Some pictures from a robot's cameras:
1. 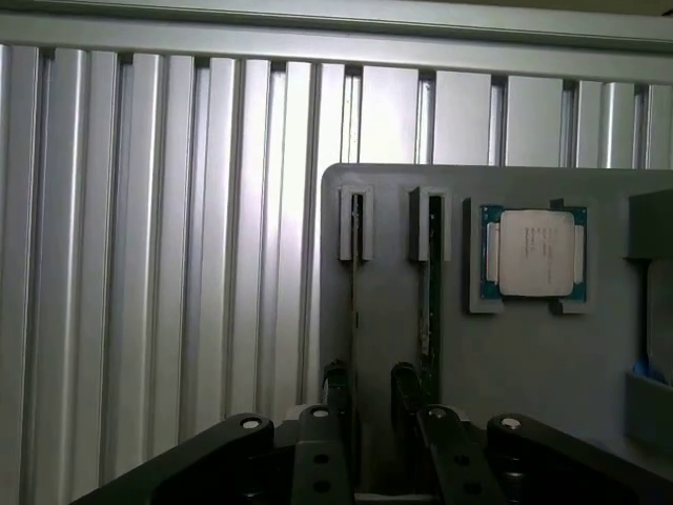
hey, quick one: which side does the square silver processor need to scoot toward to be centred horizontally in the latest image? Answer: left
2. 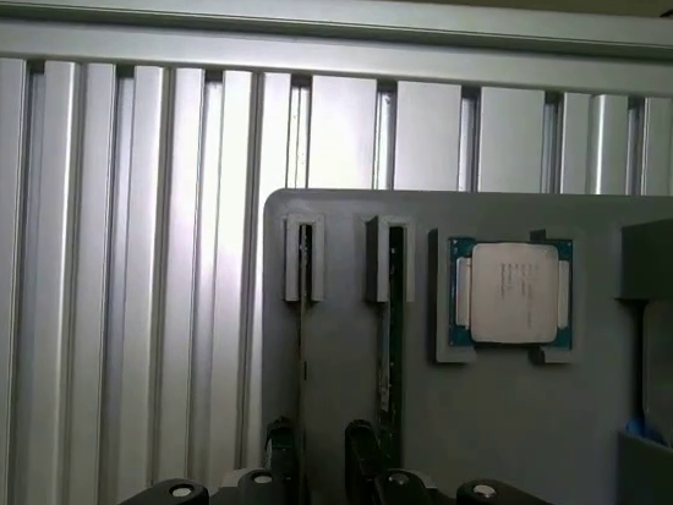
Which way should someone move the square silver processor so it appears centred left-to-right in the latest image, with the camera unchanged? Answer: left
